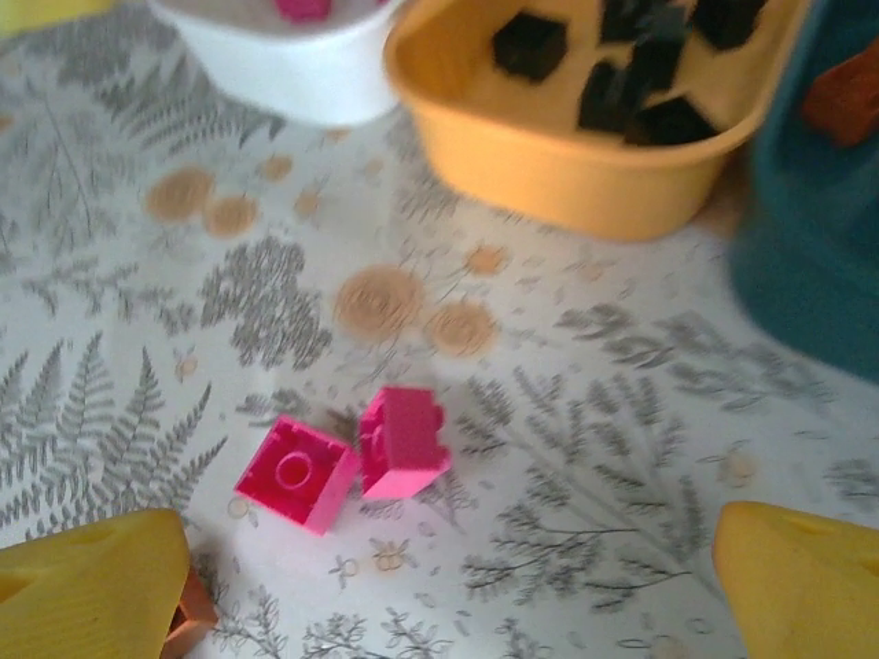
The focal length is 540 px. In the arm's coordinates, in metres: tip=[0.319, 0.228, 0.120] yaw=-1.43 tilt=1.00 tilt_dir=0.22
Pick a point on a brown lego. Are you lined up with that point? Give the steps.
Brown lego: at (841, 106)
Going straight down, the gripper lands at: (486, 595)
Gap right in the image ≈ 0.175 m
Gap up in the image ≈ 0.192 m
Image right, in the arm's axes = (cos(yaw), sin(yaw)) = (cos(-1.43), sin(-1.43)) = (0.140, -0.990)
Image up, in the arm's axes = (-sin(yaw), cos(yaw)) = (0.990, 0.140)
Move = gap right × image right + gap up × image up = 0.175 × (0.140, -0.990) + 0.192 × (0.990, 0.140) = (0.215, -0.146) m
Target = tip + move = (0.319, 0.228) + (0.215, -0.146) = (0.534, 0.082) m
Distance to move = √(0.215² + (-0.146)²) = 0.260 m
Lined up (within 0.02 m)? 0.260 ≥ 0.02, so no
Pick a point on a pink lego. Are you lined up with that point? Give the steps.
Pink lego: at (300, 474)
Going straight down, the gripper lands at: (486, 595)
Gap right in the image ≈ -0.063 m
Gap up in the image ≈ 0.039 m
Image right, in the arm's axes = (cos(yaw), sin(yaw)) = (cos(-1.43), sin(-1.43)) = (0.140, -0.990)
Image up, in the arm's axes = (-sin(yaw), cos(yaw)) = (0.990, 0.140)
Move = gap right × image right + gap up × image up = -0.063 × (0.140, -0.990) + 0.039 × (0.990, 0.140) = (0.030, 0.068) m
Target = tip + move = (0.319, 0.228) + (0.030, 0.068) = (0.349, 0.296) m
Distance to move = √(0.030² + 0.068²) = 0.074 m
Lined up (within 0.02 m)? 0.074 ≥ 0.02, so no
